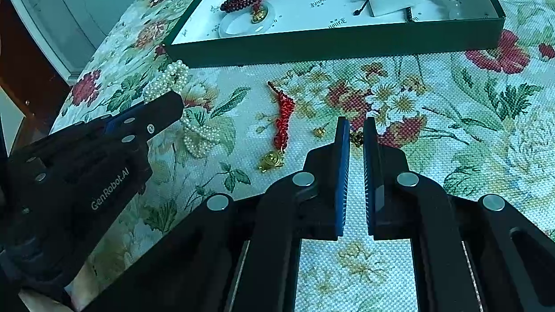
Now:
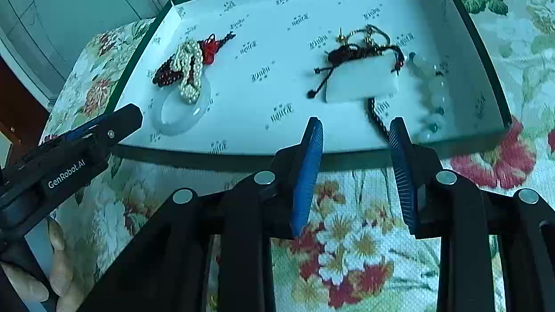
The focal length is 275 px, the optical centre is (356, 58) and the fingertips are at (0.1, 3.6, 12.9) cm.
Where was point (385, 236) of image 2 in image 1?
[419, 97]
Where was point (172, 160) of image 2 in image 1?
[237, 60]
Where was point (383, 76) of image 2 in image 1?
out of view
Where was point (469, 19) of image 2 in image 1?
out of view
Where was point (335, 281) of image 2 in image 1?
[379, 131]
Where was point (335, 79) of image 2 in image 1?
[375, 0]
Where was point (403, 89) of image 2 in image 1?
[429, 9]
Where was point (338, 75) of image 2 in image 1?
out of view
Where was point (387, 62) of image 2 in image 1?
out of view
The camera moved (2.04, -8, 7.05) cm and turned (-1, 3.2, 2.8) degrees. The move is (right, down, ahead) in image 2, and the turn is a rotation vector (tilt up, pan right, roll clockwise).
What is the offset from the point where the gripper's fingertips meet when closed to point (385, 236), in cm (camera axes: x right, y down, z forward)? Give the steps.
Same point in image 1: (419, 97)
Lens distortion: too large to triangulate
Estimated depth ≈ 13.6 cm
Right of the camera ≈ 1.7 cm
Down from the camera ≈ 10.4 cm
Offset = (right, down, depth) − fingertips = (1.7, 10.4, 13.6) − (0.1, 3.6, 12.9) = (1.6, 6.8, 0.7) cm
Is that point where the fingertips would close? no
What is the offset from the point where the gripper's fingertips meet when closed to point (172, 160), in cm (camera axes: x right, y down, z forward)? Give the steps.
Same point in image 1: (237, 60)
Lens distortion: too large to triangulate
Estimated depth ≈ 16.3 cm
Right of the camera ≈ -14.0 cm
Down from the camera ≈ 7.8 cm
Offset = (right, down, depth) − fingertips = (-14.0, 7.8, 16.3) − (0.1, 3.6, 12.9) = (-14.1, 4.2, 3.4) cm
Is that point where the fingertips would close? no
